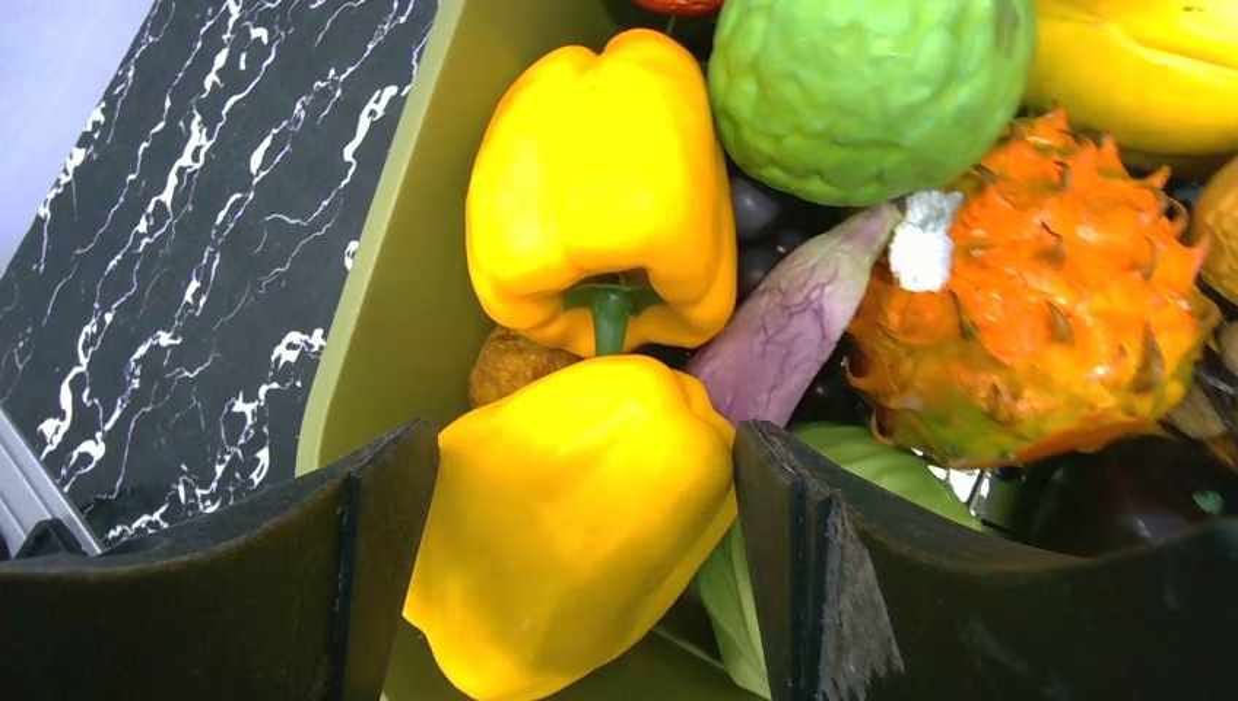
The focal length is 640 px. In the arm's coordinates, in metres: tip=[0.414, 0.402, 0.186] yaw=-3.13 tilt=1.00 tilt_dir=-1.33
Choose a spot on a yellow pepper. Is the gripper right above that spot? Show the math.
Yellow pepper: at (581, 507)
Spot straight below the gripper: (584, 429)
Error right in the image: about 0.004 m
Error up in the image: about -0.017 m
Image right, in the arm's axes = (cos(yaw), sin(yaw)) = (cos(-3.13), sin(-3.13)) = (-1.000, -0.012)
Image up, in the arm's axes = (-sin(yaw), cos(yaw)) = (0.012, -1.000)
Move = error right * image right + error up * image up = 0.004 * (-1.000, -0.012) + (-0.017) * (0.012, -1.000) = (-0.004, 0.017) m
New position = tip + move = (0.414, 0.402) + (-0.004, 0.017) = (0.410, 0.419) m
Distance to move = sqrt((-0.004)^2 + 0.017^2) = 0.017 m
Lined up (within 0.02 m)? 0.017 < 0.02, so yes
